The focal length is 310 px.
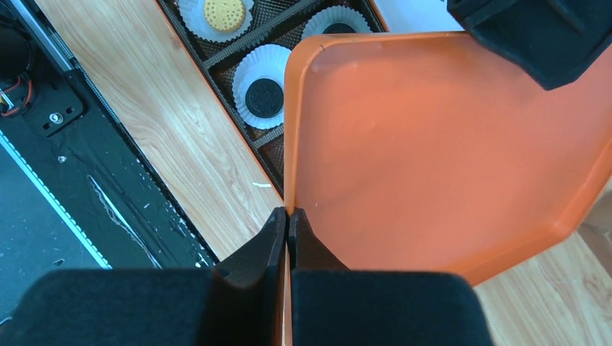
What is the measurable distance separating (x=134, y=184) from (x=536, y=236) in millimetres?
457

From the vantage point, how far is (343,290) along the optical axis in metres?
0.03

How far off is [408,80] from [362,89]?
0.03m

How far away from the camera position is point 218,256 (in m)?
0.42

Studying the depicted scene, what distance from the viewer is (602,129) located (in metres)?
0.26

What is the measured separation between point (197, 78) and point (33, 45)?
19.1cm

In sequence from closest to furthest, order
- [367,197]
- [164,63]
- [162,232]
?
[367,197] → [164,63] → [162,232]

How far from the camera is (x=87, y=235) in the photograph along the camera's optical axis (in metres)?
0.41

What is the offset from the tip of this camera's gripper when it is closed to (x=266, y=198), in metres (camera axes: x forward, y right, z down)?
(0.262, -0.042, 0.017)

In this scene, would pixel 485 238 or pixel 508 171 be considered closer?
pixel 508 171

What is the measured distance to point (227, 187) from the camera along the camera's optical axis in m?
0.41

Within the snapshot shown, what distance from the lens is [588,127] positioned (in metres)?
0.24

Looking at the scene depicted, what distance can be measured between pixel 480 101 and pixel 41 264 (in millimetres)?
532

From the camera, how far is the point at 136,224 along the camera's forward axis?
408 mm

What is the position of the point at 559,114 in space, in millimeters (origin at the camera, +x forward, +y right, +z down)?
(221, 185, -41)

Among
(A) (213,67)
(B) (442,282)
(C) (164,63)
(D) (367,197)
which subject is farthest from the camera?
(C) (164,63)

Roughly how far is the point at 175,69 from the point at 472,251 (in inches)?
14.91

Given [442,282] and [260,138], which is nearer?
[442,282]

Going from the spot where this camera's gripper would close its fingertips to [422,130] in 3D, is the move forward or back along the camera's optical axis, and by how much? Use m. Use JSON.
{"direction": "forward", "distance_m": 0.023}

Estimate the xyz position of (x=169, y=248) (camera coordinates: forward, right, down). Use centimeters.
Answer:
(41.5, -17.9, 10.4)

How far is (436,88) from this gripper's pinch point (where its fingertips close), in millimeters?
100

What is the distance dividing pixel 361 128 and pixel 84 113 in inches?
15.09

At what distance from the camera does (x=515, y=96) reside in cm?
19.2

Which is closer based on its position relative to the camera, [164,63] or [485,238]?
[485,238]

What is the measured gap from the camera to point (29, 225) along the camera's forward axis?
0.40 meters

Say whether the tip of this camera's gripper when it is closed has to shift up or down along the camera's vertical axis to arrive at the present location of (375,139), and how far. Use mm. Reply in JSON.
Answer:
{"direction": "up", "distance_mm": 36}

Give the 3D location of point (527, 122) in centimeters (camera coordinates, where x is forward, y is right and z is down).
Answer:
(21.0, 15.4, -3.3)
